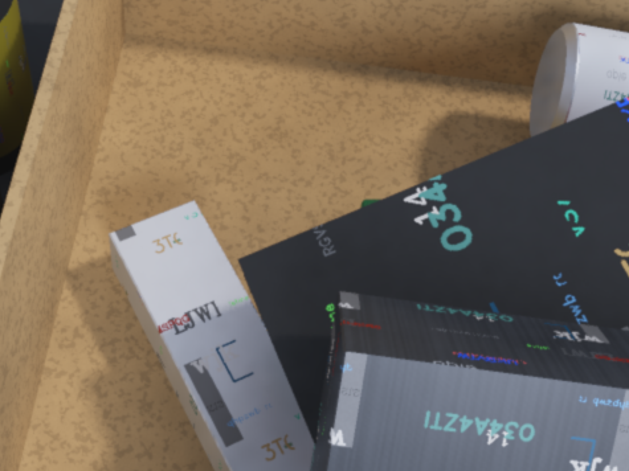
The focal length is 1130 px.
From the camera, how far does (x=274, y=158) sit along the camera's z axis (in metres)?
0.60

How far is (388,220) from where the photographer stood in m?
0.46

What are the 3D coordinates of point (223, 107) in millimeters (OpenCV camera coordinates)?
(-50, -70, 615)

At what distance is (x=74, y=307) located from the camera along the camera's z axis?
543 mm

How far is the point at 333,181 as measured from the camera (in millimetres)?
596

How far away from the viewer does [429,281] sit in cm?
44.6

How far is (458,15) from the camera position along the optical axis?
60.0 centimetres

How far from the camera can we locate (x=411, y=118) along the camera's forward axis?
24.56 inches

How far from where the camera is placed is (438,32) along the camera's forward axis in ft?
2.01

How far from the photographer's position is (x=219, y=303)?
0.51m
